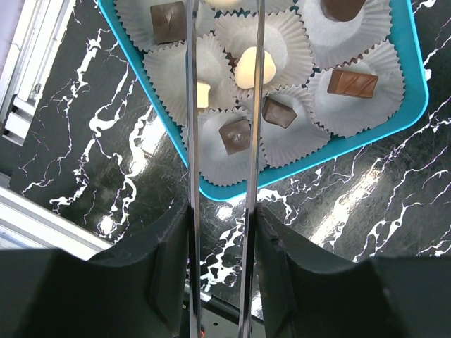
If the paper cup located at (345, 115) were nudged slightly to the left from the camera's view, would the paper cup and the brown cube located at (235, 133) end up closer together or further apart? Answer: Closer together.
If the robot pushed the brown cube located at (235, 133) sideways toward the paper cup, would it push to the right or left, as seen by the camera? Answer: Right.
